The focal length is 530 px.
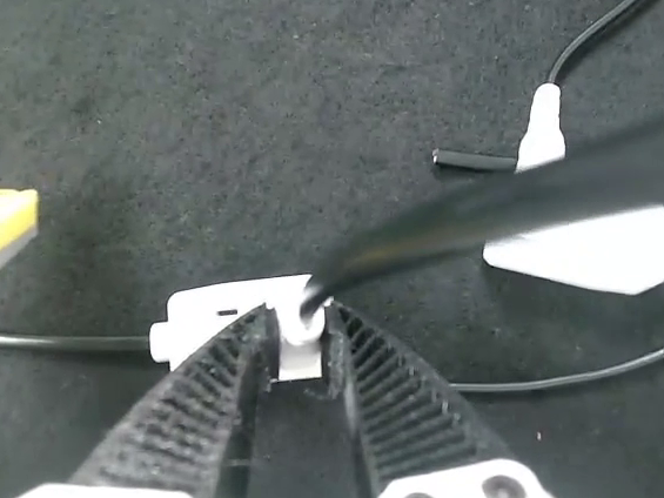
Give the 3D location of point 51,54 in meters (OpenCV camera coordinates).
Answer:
(-0.100, -0.070, 0.193)

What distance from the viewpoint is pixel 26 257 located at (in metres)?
0.182

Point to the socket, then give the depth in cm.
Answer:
(207, 316), 14.4 cm

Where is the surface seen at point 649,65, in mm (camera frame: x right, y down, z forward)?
(106, -61, 177)

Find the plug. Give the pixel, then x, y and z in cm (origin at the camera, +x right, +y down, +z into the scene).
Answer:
(302, 356), at (-0.7, 2.7, 13.4)

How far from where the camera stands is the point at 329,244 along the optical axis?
176 mm

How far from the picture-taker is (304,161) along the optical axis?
0.181 m

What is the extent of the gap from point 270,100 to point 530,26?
0.302 ft

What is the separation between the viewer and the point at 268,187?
180mm

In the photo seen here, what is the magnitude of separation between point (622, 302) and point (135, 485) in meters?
0.149

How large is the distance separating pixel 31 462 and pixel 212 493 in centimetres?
12.6

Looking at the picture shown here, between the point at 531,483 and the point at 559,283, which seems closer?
the point at 531,483

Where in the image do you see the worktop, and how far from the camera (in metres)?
(143, 94), 0.188 metres

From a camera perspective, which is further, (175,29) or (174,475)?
(175,29)

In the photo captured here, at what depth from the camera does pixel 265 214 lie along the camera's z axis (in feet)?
0.587

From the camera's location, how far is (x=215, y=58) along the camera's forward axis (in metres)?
0.188

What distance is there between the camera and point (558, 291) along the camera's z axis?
0.553 ft

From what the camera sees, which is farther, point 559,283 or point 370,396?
point 559,283

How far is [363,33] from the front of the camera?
0.609ft

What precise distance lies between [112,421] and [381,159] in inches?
4.80
